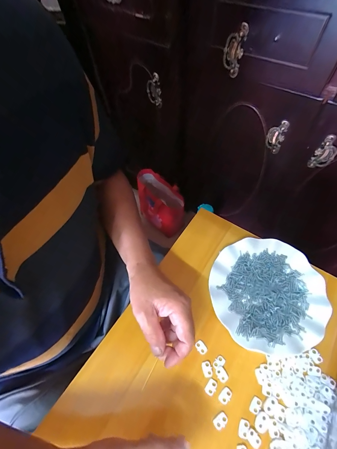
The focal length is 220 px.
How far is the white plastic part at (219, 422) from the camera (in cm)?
28.9
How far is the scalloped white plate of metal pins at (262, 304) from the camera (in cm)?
36.4
